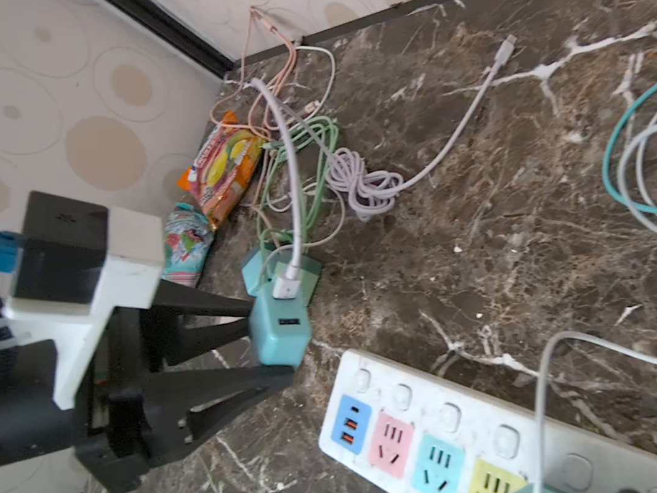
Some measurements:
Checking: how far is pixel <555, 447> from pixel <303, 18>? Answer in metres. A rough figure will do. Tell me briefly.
Taking depth into account, pixel <555, 447> and pixel <303, 18> are 0.61 m apart.
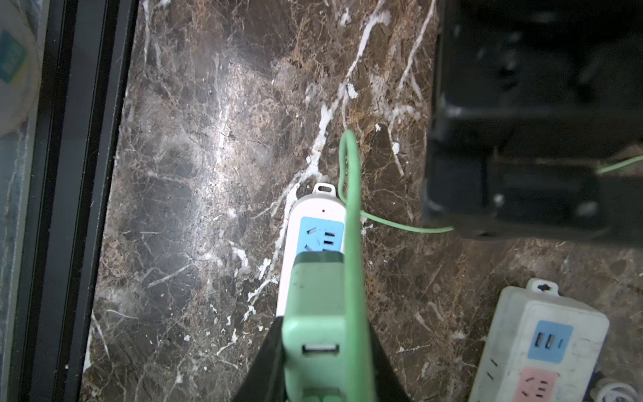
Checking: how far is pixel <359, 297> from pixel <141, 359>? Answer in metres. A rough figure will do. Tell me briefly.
Taking depth into account, pixel <359, 297> and pixel <141, 359> are 0.25 m apart.
